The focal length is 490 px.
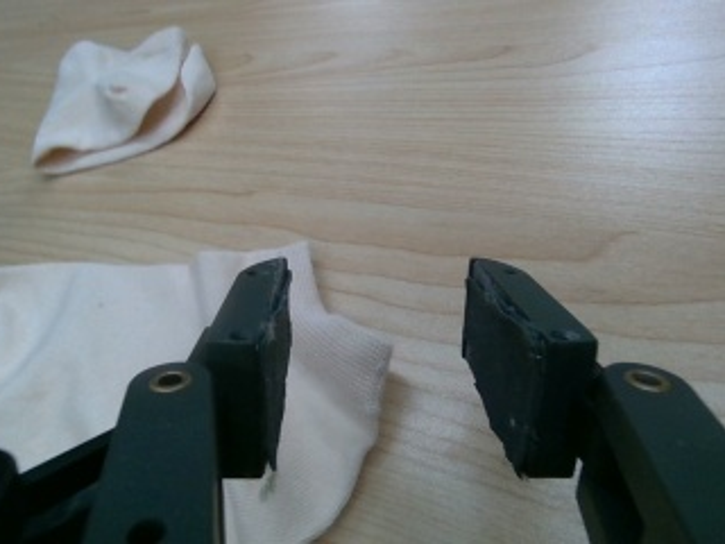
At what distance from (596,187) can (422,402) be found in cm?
9.2

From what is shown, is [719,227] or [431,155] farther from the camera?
[431,155]

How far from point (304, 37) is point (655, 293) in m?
0.21

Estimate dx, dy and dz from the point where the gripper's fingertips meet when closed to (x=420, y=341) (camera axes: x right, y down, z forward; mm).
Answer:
(13, 14, 34)

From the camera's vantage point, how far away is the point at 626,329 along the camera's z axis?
0.443ft

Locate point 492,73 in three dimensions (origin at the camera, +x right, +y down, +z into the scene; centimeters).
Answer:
(5.4, -8.3, 20.9)

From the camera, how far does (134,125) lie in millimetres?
228

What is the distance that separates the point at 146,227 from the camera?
0.666ft

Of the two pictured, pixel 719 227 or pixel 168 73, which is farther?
pixel 168 73

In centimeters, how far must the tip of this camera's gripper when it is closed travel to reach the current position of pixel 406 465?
4.6

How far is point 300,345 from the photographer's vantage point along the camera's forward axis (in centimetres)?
14.0

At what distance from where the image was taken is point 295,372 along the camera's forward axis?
0.14 m

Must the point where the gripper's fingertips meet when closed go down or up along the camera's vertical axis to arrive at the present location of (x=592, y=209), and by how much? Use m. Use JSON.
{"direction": "up", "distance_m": 0.026}

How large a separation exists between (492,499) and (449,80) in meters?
0.17

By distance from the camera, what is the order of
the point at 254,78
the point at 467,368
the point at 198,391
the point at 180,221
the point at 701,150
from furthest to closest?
the point at 254,78
the point at 180,221
the point at 701,150
the point at 467,368
the point at 198,391

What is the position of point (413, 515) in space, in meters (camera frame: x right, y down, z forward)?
(0.012, 0.059, 0.120)

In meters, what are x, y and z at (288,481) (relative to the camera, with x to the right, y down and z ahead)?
(-0.020, 0.056, 0.131)

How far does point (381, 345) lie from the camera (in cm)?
13.4

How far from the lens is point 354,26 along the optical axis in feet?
0.84

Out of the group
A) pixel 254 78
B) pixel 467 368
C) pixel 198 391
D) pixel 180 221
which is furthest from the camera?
pixel 254 78

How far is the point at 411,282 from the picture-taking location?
0.16m

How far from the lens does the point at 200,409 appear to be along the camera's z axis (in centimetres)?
6.1

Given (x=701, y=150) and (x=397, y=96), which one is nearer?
(x=701, y=150)

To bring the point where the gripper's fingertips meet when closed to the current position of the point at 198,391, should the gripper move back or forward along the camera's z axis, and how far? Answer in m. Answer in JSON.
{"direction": "back", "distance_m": 0.048}

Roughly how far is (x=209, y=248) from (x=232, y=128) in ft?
0.24

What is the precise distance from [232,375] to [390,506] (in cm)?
7.3

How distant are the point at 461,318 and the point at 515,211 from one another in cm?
4.4
